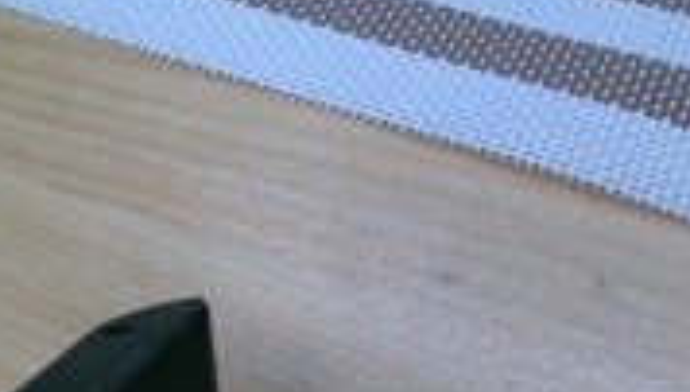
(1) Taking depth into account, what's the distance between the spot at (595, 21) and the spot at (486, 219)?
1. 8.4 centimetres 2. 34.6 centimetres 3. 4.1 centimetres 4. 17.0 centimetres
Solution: 3
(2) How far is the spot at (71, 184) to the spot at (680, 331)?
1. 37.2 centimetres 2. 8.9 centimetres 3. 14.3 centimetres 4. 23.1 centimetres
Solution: 2
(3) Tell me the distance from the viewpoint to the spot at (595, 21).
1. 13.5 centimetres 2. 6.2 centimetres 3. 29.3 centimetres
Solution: 1
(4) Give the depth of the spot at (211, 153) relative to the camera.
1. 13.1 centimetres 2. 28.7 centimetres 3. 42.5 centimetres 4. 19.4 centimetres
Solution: 1
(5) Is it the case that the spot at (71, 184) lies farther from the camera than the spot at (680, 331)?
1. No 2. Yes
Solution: 2
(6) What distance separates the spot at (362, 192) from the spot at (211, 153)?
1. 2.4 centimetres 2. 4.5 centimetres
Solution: 1
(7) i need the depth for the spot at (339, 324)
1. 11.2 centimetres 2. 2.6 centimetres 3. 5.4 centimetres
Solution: 1
